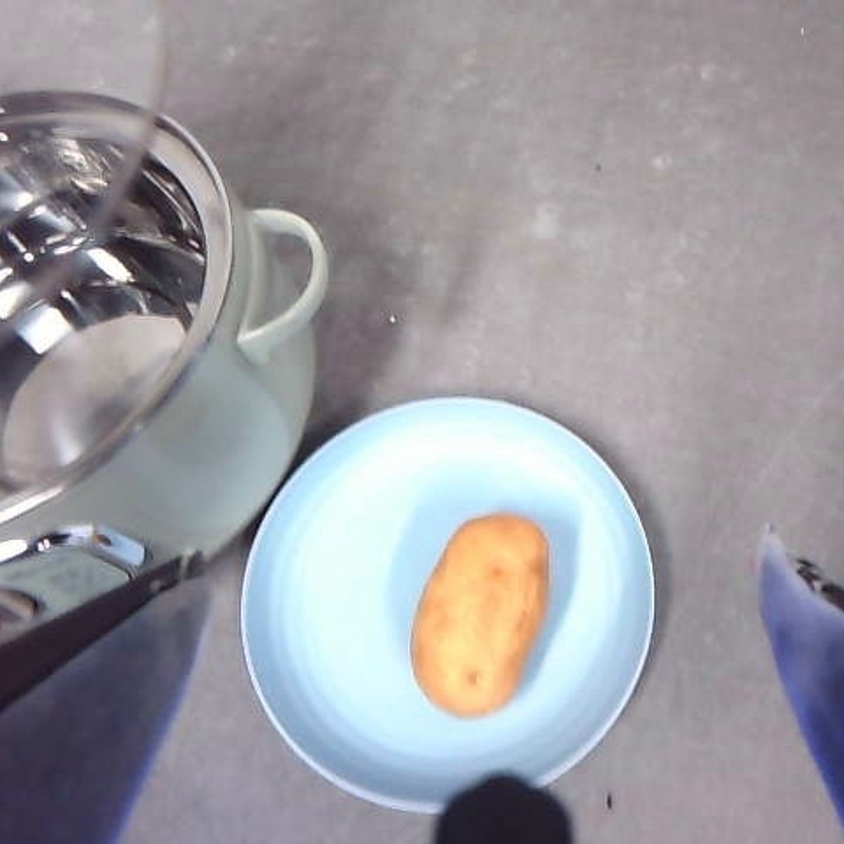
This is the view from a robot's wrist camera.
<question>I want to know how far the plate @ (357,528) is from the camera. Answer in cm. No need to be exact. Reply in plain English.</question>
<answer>The distance from the camera to the plate comes out to 42 cm.</answer>
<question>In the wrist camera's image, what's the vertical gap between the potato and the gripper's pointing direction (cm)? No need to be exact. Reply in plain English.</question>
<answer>In the wrist view, the vertical jog that puts the tool tip in line with the potato is 13 cm down.</answer>
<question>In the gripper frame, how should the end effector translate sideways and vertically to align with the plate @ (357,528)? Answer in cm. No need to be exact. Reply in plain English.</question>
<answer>To center the plate @ (357,528) on the tool axis, the gripper moves 7 cm left and 13 cm down.</answer>
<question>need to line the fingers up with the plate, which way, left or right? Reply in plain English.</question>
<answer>Measured against the claw, the plate lies left.</answer>
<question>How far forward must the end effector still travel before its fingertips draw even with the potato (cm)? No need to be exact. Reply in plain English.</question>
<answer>In the gripper's forward direction, the gap from the tips to the potato measures 18 cm.</answer>
